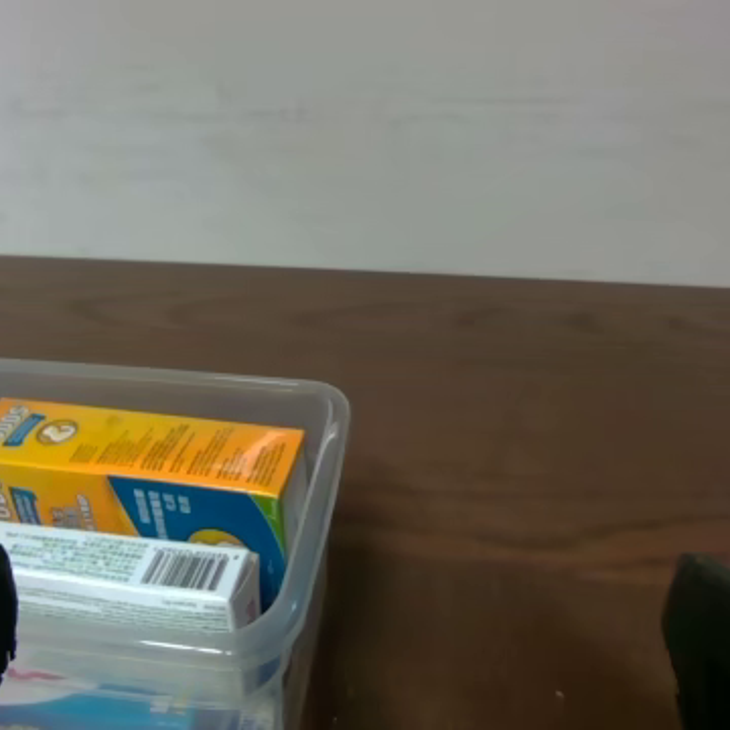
### Which way to the yellow box seen at (171, 477) from the tool tip, left or right?
Left.

### How far does the hand need to go straight ahead to be even with the yellow box seen at (171, 477), in cm? No need to be exact.
Roughly 13 cm.

